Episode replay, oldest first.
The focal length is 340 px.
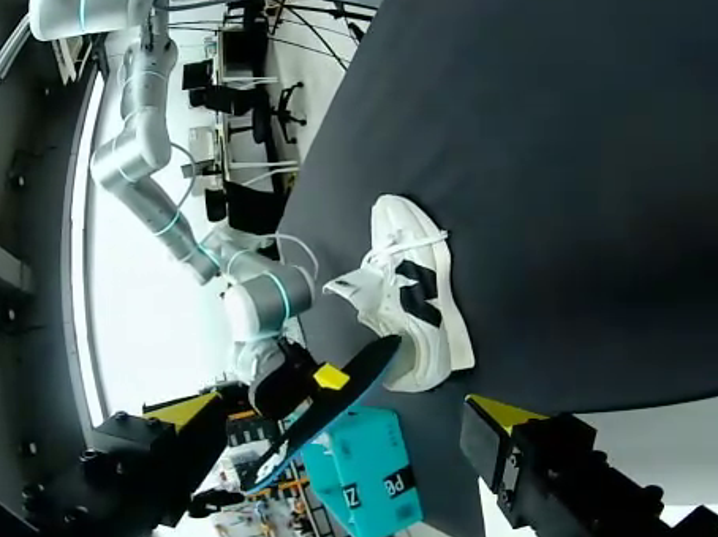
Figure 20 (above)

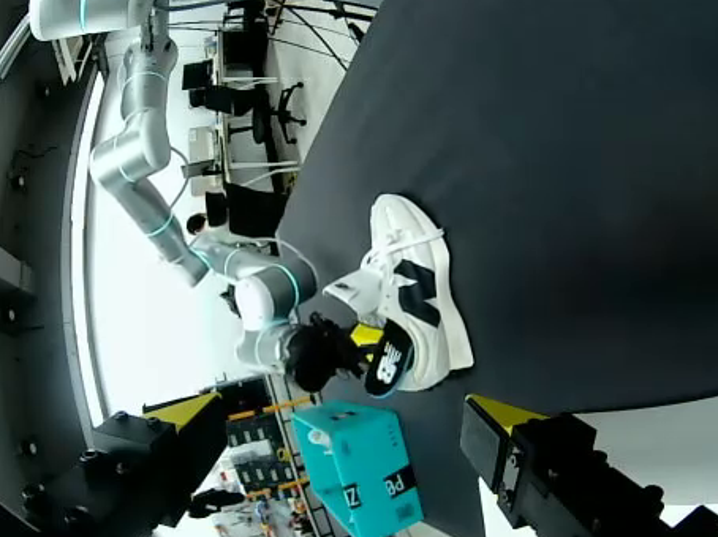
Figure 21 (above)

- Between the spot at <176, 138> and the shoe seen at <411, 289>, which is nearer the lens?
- The shoe seen at <411, 289>.
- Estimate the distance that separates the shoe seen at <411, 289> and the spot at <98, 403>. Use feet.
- About 10.9 feet.
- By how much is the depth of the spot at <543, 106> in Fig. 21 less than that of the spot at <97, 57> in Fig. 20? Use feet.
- 8.8 feet.
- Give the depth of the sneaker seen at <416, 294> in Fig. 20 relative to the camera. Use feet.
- About 1.4 feet.
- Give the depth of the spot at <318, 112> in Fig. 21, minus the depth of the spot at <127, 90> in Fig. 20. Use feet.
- 7.2 feet.
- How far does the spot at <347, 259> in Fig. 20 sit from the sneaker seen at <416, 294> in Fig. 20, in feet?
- About 1.2 feet.
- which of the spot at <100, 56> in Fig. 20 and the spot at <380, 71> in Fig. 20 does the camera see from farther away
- The spot at <100, 56> in Fig. 20.
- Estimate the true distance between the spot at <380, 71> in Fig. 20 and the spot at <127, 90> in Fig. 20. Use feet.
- About 1.9 feet.
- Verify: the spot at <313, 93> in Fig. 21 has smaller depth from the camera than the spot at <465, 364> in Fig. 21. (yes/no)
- No.
